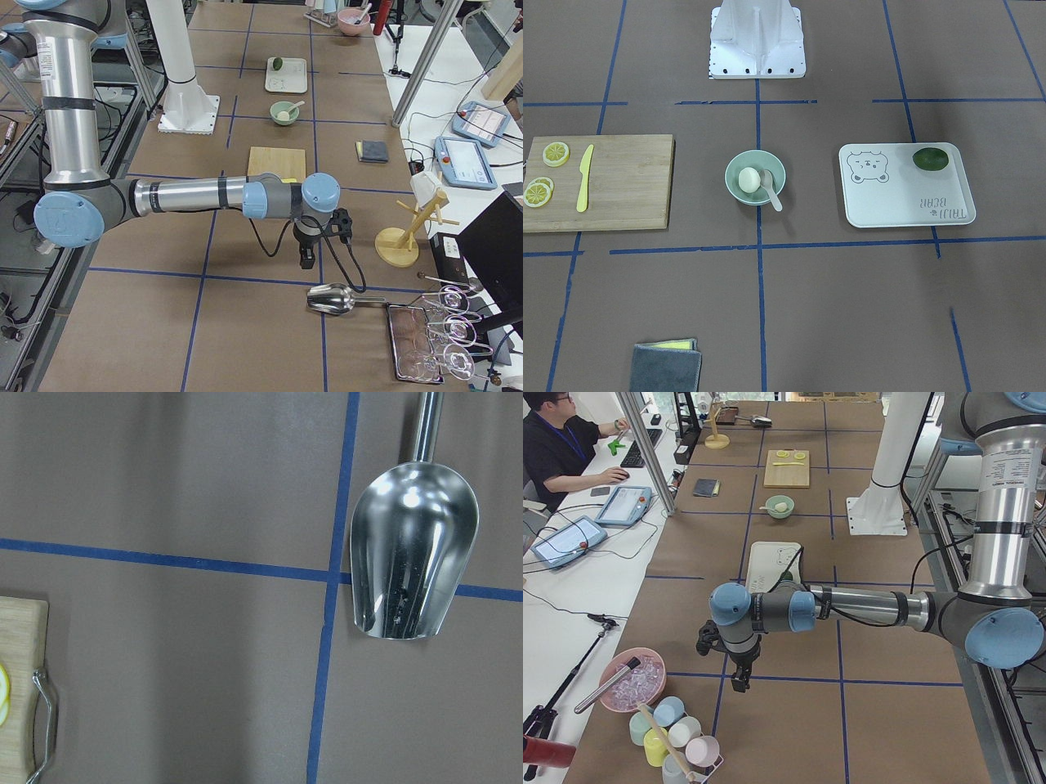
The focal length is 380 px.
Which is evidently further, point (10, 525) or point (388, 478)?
point (10, 525)

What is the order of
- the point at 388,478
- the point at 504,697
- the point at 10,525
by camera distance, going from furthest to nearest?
the point at 10,525
the point at 504,697
the point at 388,478

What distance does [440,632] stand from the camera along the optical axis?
332mm

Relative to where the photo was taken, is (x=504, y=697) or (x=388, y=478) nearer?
(x=388, y=478)

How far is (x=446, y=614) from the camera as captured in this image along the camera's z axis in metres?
0.306

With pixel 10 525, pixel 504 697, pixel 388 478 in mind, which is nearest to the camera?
pixel 388 478

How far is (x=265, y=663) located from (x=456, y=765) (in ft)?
0.631

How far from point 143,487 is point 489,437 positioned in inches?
12.05

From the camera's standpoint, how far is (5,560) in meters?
0.354

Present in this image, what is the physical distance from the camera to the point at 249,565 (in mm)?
341

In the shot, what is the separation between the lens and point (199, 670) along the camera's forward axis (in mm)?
346

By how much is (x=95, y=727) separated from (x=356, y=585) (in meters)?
0.272

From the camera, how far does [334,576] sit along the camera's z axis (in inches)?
13.24

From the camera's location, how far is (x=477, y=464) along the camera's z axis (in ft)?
1.066

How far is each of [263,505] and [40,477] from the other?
0.684 ft

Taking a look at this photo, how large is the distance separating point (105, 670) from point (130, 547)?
0.382 feet

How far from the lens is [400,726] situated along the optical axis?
33.7cm

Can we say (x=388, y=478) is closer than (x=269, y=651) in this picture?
Yes

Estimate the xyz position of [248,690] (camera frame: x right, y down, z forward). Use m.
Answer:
(-0.012, 0.095, 0.344)

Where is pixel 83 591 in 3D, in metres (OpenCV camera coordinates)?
(-0.166, 0.004, 0.350)

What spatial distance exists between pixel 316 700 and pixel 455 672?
0.409 ft

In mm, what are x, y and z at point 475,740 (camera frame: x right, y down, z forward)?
(188, 136, 333)

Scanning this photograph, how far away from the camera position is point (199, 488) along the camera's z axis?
34.1 cm
